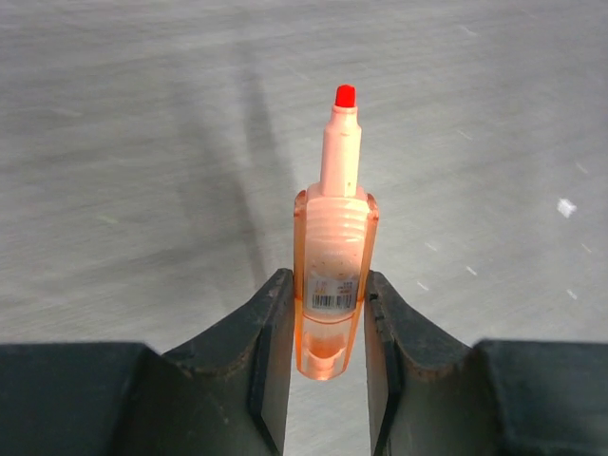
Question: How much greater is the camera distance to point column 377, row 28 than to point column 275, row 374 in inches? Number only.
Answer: 3.8

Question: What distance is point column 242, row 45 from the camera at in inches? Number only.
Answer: 6.8

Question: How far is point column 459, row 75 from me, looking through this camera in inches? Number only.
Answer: 8.3

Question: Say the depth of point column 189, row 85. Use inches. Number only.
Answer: 6.6

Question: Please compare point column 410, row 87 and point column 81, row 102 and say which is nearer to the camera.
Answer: point column 81, row 102

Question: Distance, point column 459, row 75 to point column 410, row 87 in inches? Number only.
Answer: 1.2

